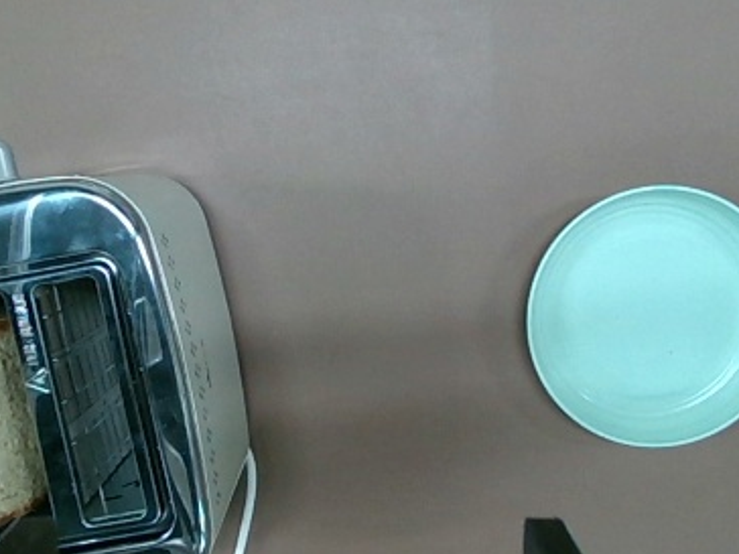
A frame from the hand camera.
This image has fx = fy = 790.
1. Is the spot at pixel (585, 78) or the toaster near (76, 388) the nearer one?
toaster near (76, 388)
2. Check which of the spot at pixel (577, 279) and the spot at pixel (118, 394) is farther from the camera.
spot at pixel (577, 279)
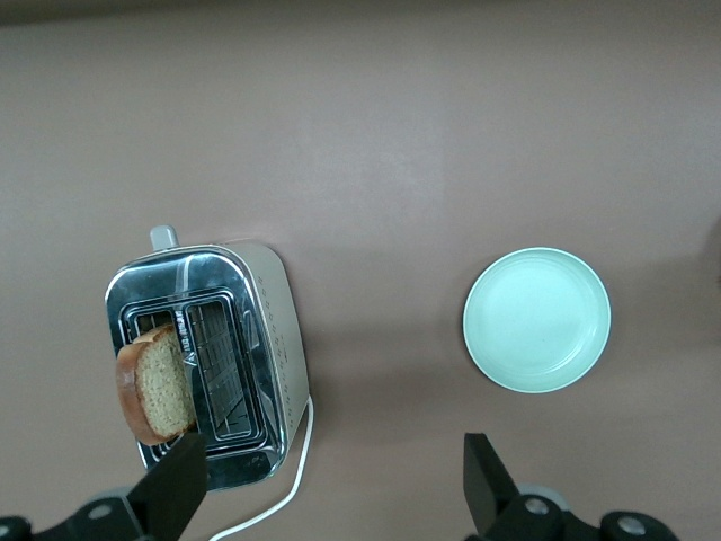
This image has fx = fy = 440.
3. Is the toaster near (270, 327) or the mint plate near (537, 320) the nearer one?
toaster
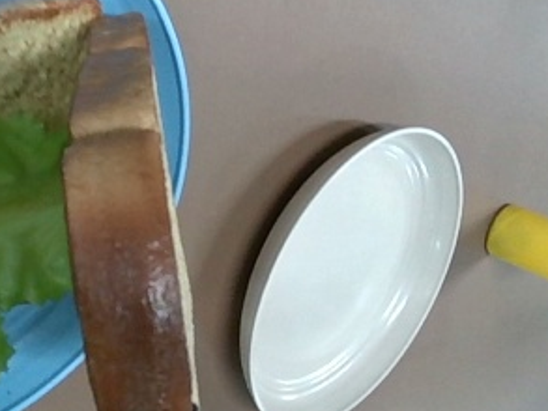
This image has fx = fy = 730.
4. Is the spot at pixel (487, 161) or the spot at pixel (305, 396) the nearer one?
spot at pixel (305, 396)
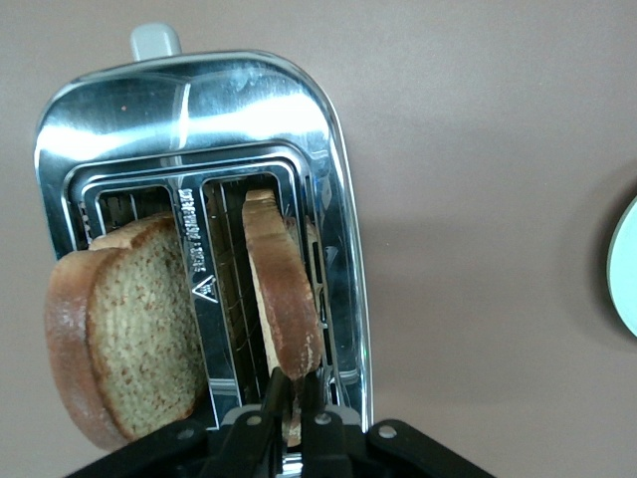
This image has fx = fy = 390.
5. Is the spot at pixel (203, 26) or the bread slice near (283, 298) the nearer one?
bread slice near (283, 298)
